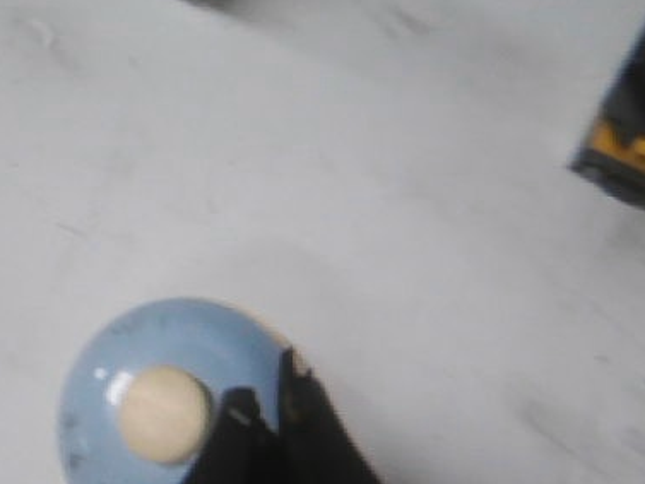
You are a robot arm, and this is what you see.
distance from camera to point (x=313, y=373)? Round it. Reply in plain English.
Approximately 22 cm.

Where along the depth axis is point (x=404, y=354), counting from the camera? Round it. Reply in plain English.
Looks like 22 cm.

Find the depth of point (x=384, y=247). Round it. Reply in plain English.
23 cm or so.

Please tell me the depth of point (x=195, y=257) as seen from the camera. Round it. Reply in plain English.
23 cm from the camera.

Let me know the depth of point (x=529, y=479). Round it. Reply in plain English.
Approximately 21 cm.

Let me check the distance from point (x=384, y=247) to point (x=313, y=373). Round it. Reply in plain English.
I get 4 cm.

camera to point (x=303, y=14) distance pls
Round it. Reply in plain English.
It's about 25 cm away.

